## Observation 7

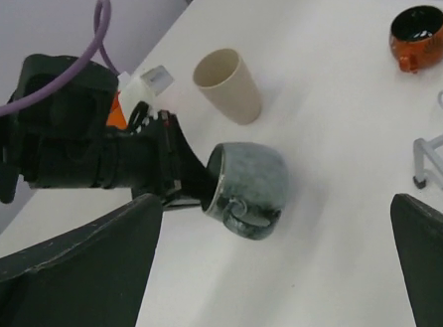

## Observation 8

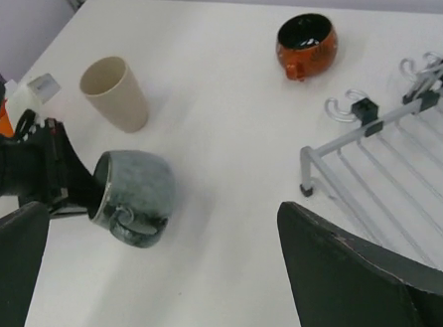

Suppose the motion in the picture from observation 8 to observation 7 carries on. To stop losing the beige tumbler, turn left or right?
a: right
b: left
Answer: a: right
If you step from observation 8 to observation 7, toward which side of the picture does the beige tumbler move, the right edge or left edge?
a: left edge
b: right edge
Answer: b: right edge
